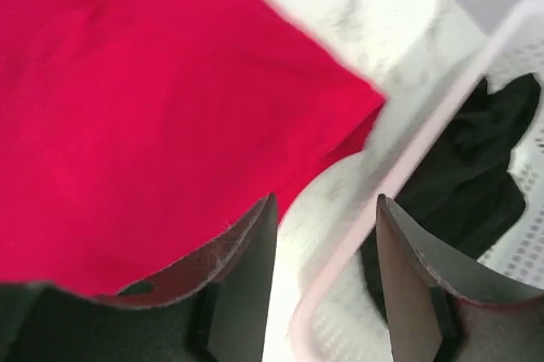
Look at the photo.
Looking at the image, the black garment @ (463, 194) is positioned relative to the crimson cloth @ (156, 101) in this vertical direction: down.
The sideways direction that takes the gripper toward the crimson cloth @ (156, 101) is left.
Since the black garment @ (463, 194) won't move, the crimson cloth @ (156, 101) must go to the right in the image to meet it.
